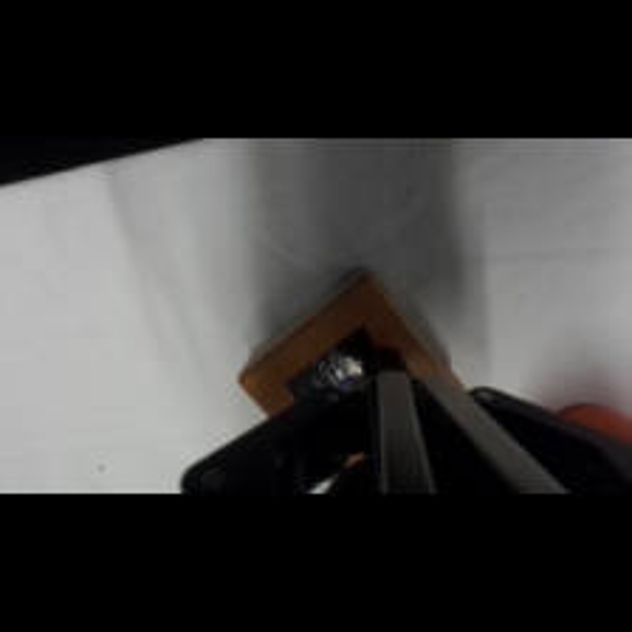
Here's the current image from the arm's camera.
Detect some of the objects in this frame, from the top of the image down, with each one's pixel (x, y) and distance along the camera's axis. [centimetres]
brown box: [359, 303]; 16.3 cm
orange round object: [616, 424]; 18.6 cm

